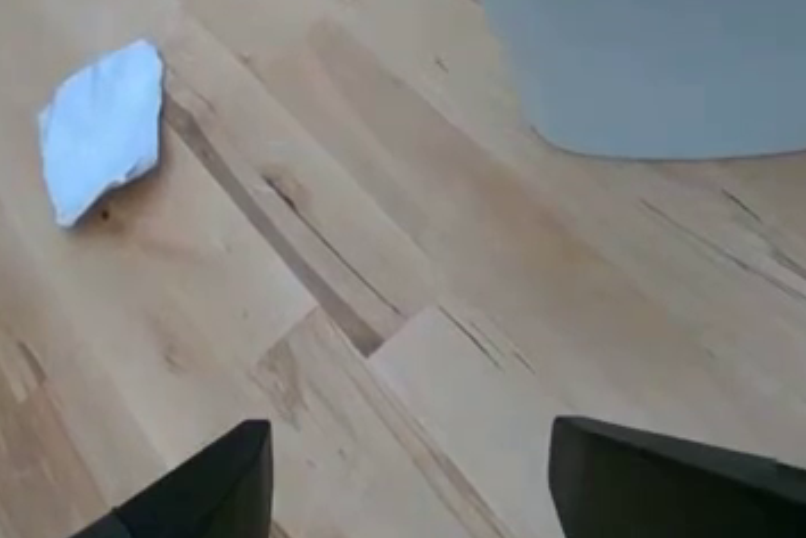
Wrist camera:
### Is the gap between the fingertips and the bin seen at x=727, y=19 smaller than 40 cm?
A. No B. Yes
B. Yes

